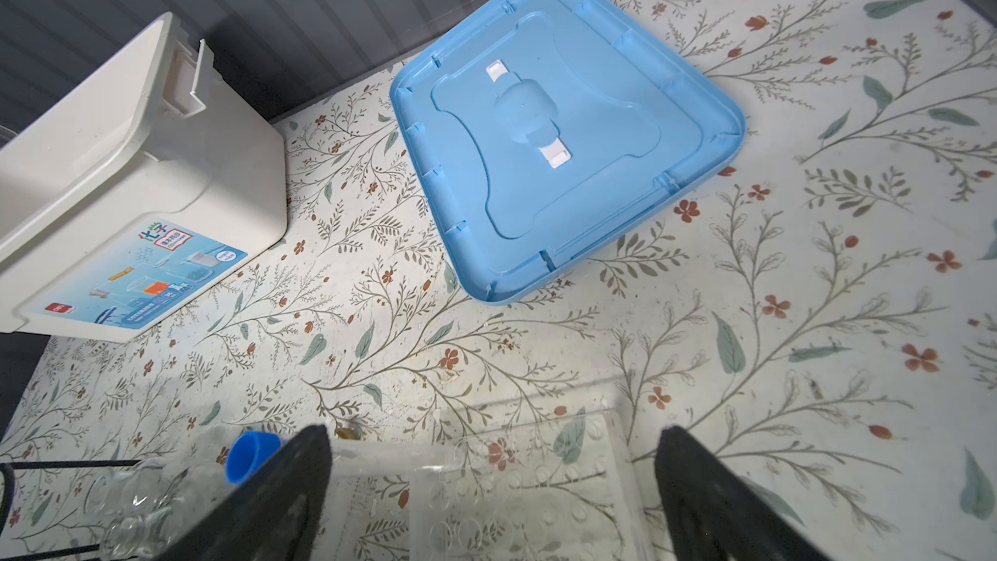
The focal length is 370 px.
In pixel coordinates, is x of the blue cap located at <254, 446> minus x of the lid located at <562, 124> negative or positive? Negative
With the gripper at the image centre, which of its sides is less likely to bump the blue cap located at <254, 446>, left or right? Right
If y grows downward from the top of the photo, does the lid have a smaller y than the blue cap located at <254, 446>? Yes
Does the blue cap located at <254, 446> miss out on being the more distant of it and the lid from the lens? Yes
